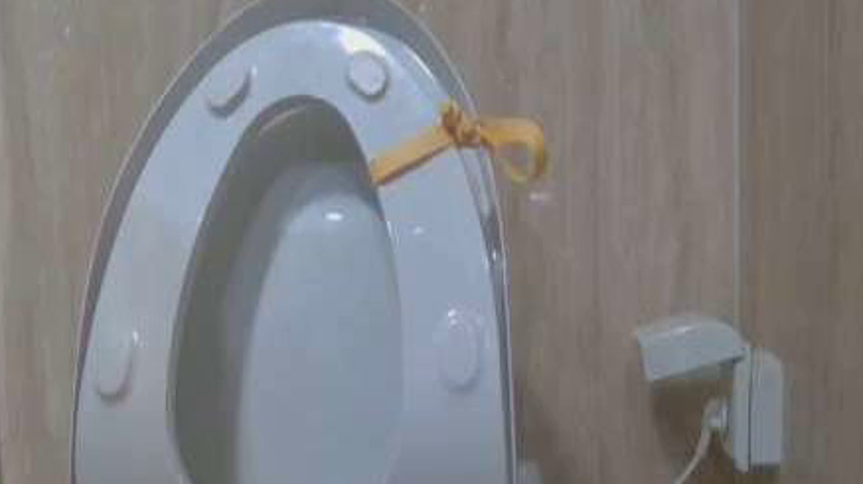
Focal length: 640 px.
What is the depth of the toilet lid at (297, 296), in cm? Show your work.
Real span ~ 34.5 cm
Edge pixels: (83, 317), (502, 277)
Apparent span = sqrt((502 - 83)**2 + (317 - 277)**2) = 421 px
Distance from the camera = focal length * real span / apparent span = 640 * 34.5 / 421 = 52.4 cm
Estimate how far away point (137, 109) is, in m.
0.86
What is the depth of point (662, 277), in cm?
79.7
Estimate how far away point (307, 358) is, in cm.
56.2
